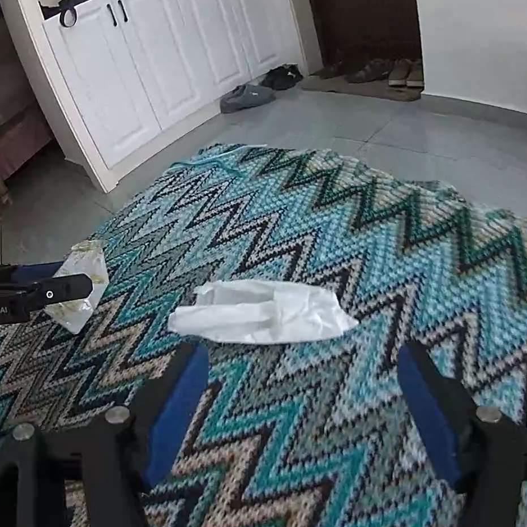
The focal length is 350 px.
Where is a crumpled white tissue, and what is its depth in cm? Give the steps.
Pixel: (263, 311)
Edges: (261, 345), (264, 281)
Size in pixels = sqrt((264 - 261)^2 + (345 - 281)^2) = 64 px
True size: about 3.9 cm
Depth = focal length * true size / size in pixels = 350 * 3.9 / 64 = 21.3 cm
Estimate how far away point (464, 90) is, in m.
1.250
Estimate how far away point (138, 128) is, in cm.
154.2
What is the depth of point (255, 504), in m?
0.138
